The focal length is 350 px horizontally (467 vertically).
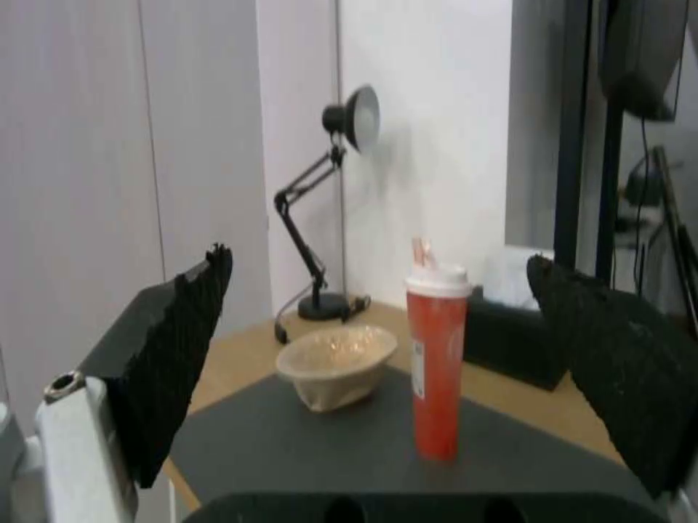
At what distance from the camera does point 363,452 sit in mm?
482

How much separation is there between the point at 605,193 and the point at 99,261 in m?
1.626

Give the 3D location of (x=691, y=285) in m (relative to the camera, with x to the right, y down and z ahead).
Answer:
(1.980, 0.108, 2.010)

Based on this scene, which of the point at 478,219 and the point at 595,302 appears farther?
the point at 478,219

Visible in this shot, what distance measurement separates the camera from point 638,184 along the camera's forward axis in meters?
2.115

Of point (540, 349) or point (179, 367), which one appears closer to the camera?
point (179, 367)

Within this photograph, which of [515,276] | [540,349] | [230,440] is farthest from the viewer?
[515,276]

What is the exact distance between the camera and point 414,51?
93.3 centimetres

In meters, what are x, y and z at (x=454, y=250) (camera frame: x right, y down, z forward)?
(0.271, -0.019, 0.902)

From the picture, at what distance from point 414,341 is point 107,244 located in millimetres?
1015

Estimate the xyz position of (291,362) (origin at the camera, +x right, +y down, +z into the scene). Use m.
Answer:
(-0.095, 0.124, 0.576)

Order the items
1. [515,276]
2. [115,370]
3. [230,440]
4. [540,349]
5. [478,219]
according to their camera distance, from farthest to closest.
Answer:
[478,219] > [515,276] > [540,349] > [230,440] > [115,370]

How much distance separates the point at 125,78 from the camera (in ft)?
3.409

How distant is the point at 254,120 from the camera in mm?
1352

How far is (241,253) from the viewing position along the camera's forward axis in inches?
53.67

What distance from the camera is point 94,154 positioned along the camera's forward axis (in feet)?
3.299

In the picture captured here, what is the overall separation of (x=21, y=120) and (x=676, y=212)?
9.988ft

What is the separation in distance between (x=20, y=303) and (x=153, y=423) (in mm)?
1187

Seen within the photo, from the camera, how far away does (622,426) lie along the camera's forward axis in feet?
0.278

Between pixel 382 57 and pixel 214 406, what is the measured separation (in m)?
0.824

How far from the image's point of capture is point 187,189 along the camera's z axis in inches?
47.22

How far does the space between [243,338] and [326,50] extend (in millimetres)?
751

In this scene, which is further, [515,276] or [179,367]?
[515,276]
